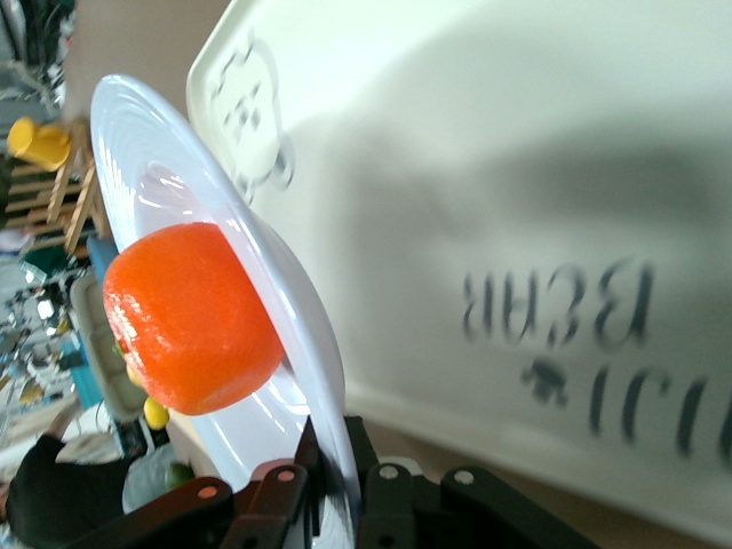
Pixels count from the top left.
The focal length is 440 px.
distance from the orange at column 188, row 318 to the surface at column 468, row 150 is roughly 0.126 m
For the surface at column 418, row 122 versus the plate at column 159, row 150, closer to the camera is the plate at column 159, row 150.
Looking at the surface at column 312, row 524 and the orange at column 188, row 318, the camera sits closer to the surface at column 312, row 524.
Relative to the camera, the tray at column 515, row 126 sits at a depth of 0.163 m.
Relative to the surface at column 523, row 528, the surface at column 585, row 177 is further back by 0.056 m.
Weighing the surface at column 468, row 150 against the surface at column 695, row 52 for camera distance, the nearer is the surface at column 695, row 52.
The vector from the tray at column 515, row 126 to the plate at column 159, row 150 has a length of 0.129 m.
